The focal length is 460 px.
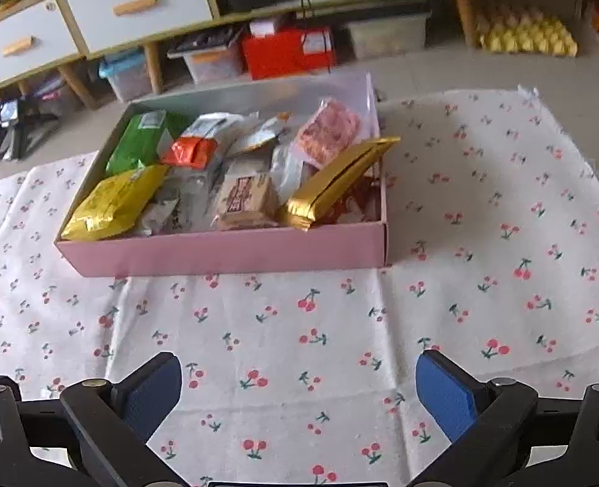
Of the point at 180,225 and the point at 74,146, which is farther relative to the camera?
the point at 74,146

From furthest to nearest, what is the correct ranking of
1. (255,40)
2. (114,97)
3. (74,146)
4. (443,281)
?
(114,97) → (74,146) → (255,40) → (443,281)

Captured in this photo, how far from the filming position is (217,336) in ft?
0.99

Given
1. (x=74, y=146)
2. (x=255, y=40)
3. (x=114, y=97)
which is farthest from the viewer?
(x=114, y=97)

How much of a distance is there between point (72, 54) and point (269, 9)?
0.55m

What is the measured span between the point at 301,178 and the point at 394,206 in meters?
0.07

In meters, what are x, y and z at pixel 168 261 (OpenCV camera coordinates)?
(-0.096, 0.013, 0.327)

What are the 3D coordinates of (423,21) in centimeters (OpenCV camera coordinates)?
(31.8, -57.0, 105.3)

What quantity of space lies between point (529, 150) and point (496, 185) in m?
0.05

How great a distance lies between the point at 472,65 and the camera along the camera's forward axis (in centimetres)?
104.0

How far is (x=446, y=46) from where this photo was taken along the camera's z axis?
1116mm

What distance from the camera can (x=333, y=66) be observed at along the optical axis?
3.650ft

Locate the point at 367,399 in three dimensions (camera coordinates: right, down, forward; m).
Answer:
(0.039, 0.091, 0.255)

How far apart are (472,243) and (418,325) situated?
7.8cm

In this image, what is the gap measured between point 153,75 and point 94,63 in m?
0.21

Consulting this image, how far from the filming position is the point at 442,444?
0.750ft

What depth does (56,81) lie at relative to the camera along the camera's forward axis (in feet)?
3.85

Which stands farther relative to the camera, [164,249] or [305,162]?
[305,162]

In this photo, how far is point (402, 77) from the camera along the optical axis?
1.05 metres

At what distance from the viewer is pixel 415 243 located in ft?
1.06

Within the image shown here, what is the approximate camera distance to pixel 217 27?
1.09 metres

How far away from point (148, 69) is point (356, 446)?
3.859ft
